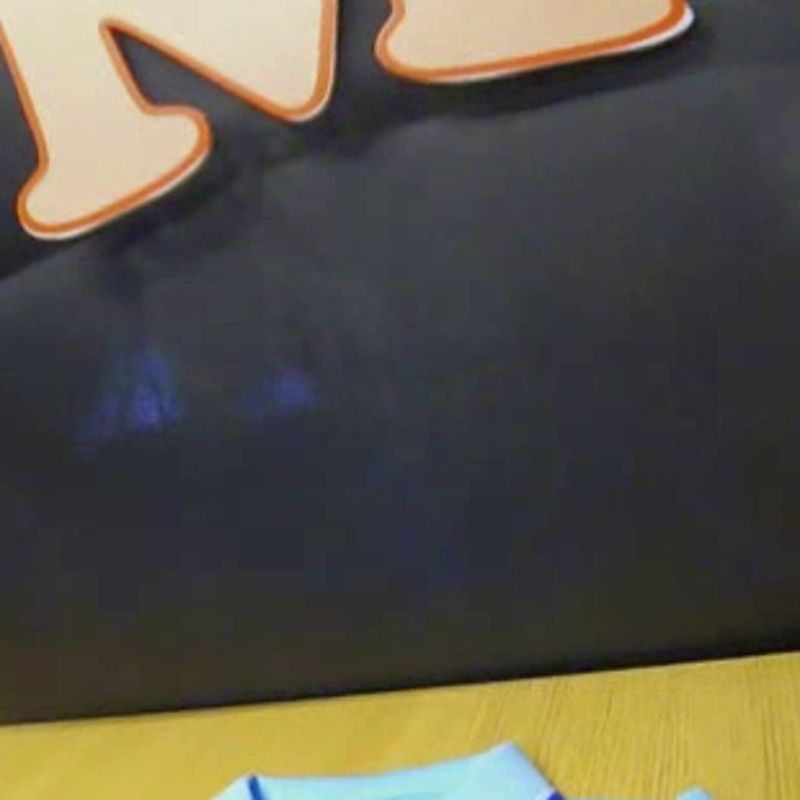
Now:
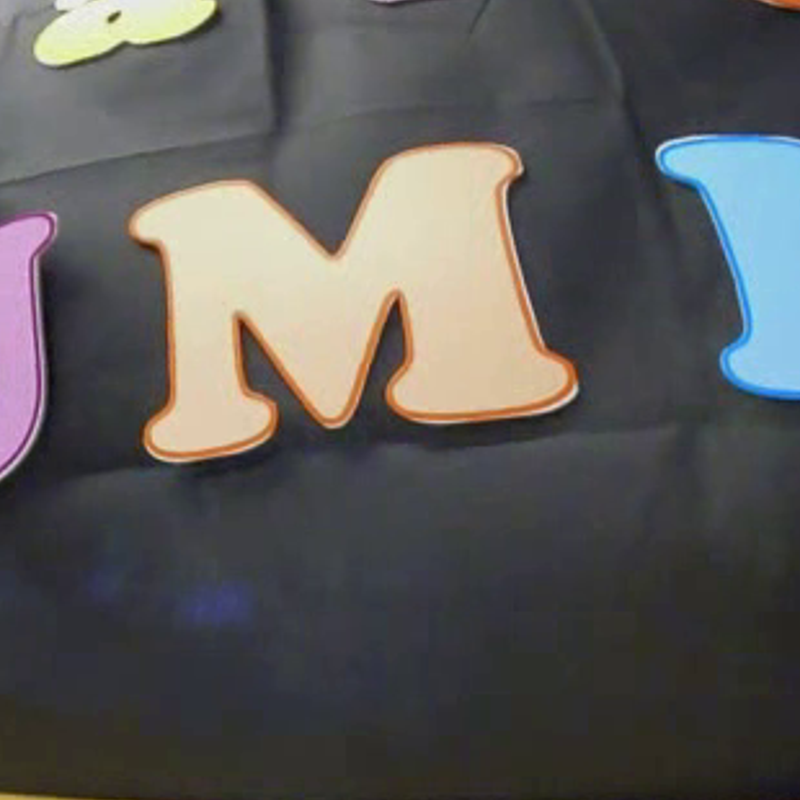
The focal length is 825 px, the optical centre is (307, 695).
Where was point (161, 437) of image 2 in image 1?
[42, 208]
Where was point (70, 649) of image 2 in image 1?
[35, 534]
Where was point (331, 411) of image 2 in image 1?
[294, 98]
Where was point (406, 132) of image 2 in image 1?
out of view
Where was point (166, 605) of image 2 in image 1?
[138, 441]
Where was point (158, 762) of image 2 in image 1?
[203, 661]
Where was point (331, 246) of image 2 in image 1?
out of view
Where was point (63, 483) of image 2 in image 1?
out of view
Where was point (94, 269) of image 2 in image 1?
out of view
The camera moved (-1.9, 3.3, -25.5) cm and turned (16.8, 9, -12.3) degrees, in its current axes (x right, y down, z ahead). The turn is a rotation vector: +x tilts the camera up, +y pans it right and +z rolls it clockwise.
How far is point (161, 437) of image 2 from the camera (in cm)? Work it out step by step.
In image 1: (42, 208)
Lens distortion: too large to triangulate
Estimated depth ≈ 67.1 cm
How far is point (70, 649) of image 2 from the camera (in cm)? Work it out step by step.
In image 1: (35, 534)
Lens distortion: too large to triangulate
Estimated depth ≈ 74.5 cm
